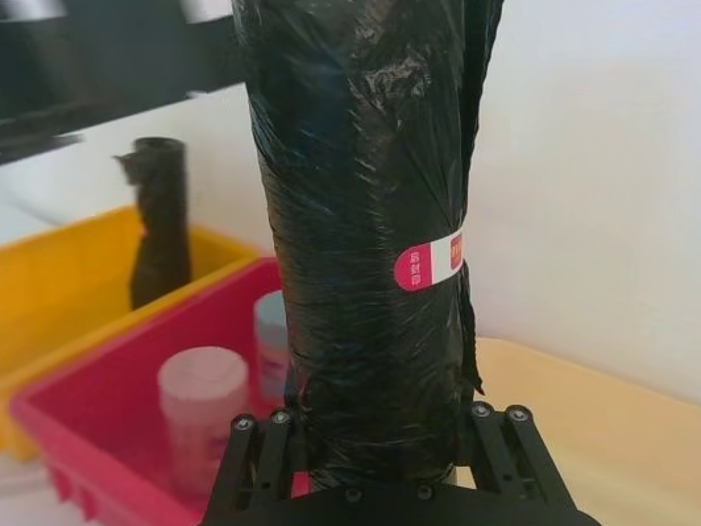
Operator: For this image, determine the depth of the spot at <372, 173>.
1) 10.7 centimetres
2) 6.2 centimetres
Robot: 1) 10.7 centimetres
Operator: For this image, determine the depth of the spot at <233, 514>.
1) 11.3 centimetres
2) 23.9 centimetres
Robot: 1) 11.3 centimetres
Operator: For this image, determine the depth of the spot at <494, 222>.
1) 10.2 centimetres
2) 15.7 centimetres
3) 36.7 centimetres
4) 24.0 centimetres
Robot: 3) 36.7 centimetres
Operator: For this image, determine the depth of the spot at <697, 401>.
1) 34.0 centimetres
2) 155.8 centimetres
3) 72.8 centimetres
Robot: 1) 34.0 centimetres
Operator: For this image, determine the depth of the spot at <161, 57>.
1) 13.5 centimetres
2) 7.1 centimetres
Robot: 1) 13.5 centimetres
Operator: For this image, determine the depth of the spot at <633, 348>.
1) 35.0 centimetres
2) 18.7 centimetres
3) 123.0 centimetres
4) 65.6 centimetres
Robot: 1) 35.0 centimetres
